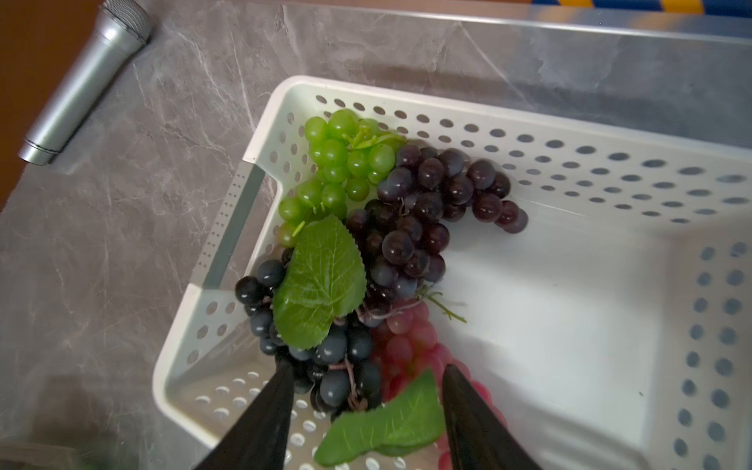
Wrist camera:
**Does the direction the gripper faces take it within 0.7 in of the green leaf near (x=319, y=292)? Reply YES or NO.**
NO

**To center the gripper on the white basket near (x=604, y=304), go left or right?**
It's right for the white basket near (x=604, y=304).

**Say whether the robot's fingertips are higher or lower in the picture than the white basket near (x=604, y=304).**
In the picture, the robot's fingertips appear lower than the white basket near (x=604, y=304).

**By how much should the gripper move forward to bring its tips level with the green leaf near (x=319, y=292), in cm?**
6.8 cm.

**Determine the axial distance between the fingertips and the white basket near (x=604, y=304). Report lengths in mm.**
Roughly 81 mm.

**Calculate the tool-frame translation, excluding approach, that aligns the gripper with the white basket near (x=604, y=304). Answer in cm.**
It's 16.3 cm to the right and 3.7 cm down.

